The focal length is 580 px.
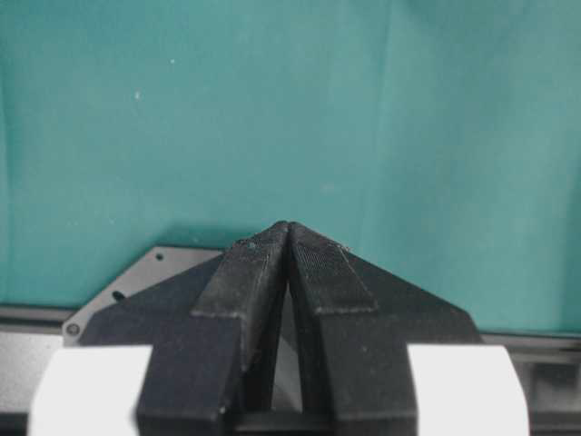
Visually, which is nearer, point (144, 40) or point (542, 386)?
point (144, 40)

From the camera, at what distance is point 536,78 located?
1.258ft

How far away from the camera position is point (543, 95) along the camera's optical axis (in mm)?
387

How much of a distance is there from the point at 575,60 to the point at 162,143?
0.280 metres

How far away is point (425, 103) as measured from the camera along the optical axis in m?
0.385

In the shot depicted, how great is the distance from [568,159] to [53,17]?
1.164 feet

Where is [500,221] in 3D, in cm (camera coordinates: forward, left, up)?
(40.6, -15.5, -0.5)

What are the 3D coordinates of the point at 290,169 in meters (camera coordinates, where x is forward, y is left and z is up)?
(0.391, -0.007, 0.030)

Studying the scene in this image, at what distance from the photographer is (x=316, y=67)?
1.233ft

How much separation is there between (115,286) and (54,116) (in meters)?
0.120

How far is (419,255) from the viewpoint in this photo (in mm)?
410

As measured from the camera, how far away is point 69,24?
363 mm

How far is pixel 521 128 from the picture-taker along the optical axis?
39.1cm

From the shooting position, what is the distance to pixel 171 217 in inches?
15.61

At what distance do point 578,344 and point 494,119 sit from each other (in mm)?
181

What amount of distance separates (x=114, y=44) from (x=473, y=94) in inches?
9.30

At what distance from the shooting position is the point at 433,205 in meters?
0.402

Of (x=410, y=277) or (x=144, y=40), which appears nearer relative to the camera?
(x=144, y=40)

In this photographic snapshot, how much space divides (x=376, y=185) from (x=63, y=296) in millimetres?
233

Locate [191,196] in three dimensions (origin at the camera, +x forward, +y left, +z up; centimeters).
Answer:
(39.3, 6.1, 1.2)
